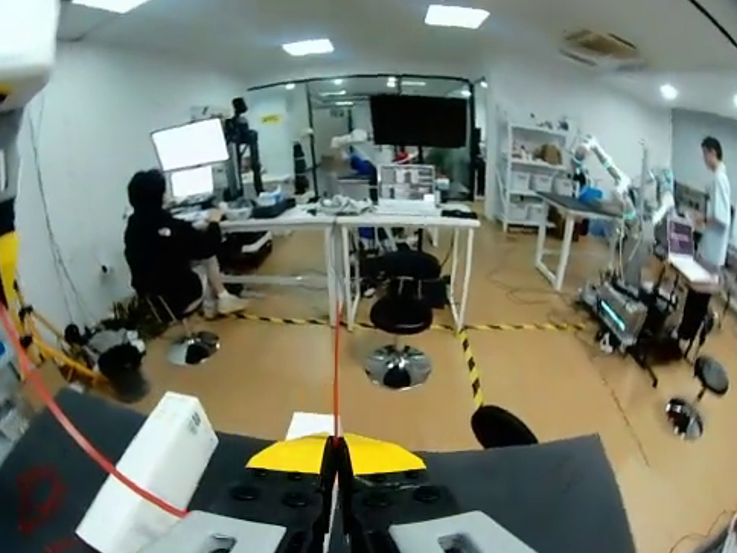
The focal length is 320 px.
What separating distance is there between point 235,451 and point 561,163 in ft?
15.535

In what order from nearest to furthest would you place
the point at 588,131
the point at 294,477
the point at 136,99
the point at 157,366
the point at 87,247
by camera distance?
the point at 294,477
the point at 157,366
the point at 87,247
the point at 136,99
the point at 588,131

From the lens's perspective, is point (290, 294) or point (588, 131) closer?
point (290, 294)

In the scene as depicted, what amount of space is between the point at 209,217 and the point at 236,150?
1.286 meters

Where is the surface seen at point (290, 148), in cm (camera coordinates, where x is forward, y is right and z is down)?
(519.8, -132.5, -226.0)

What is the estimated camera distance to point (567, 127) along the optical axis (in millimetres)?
3553

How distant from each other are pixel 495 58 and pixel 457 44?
0.592 metres

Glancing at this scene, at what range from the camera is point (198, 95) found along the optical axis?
3.492m

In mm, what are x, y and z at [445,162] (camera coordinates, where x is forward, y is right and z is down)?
(5584, 1448, -2115)

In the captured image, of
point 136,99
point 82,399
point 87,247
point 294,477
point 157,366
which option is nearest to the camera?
point 294,477

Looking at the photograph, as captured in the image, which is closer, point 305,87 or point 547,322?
point 547,322

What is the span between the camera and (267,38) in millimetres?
3069

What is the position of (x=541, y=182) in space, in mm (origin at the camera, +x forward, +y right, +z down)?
(3836, 2396, -1315)

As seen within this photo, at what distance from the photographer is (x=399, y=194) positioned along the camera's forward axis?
1.986 meters

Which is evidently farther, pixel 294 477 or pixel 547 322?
pixel 547 322

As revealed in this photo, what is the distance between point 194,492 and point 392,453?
1.505 feet

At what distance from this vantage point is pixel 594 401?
1.389 meters

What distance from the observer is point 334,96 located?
5065mm

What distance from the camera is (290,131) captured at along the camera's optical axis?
5.129 metres

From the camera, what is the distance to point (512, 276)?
2840 mm

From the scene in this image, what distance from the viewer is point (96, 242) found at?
202.3cm

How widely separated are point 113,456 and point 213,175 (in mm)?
2222

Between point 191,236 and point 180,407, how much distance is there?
1.328 metres
